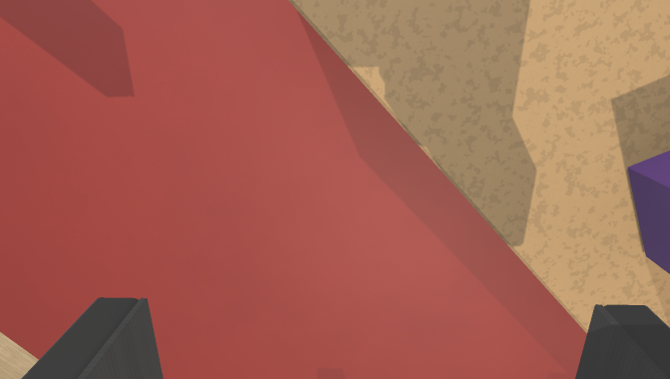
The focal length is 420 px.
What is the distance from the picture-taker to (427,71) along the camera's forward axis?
0.318 ft

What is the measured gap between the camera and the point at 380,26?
9.3 cm

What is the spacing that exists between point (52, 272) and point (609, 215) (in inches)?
8.96

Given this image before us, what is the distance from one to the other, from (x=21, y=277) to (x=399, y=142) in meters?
0.19

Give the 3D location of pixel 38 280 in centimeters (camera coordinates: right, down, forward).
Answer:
(-14.1, 4.3, 20.3)

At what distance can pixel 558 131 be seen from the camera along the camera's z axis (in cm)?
10.2

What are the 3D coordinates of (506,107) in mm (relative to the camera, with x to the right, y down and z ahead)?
(41, -20, 100)

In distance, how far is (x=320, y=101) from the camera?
172 millimetres

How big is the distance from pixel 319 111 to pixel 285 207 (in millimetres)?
46

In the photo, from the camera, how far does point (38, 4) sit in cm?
15.9

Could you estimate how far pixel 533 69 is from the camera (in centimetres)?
9.7

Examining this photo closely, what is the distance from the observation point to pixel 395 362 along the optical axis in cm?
22.1

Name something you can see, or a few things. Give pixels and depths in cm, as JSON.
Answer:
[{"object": "box", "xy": [558, 100], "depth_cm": 9.9}]

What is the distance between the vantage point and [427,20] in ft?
0.30
